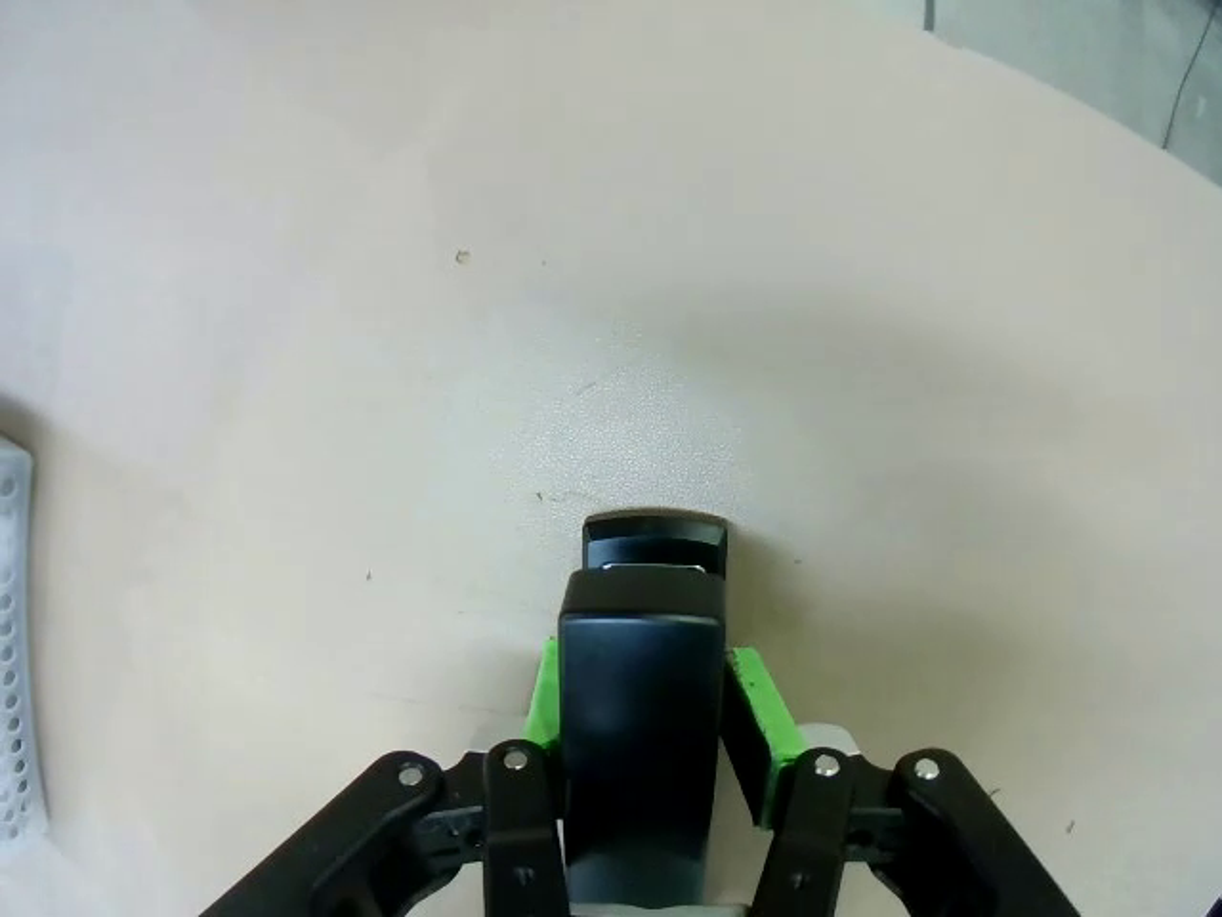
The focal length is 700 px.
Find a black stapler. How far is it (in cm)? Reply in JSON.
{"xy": [648, 633], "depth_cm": 10.3}
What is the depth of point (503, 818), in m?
0.086
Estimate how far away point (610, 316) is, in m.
0.161
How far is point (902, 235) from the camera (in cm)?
14.0
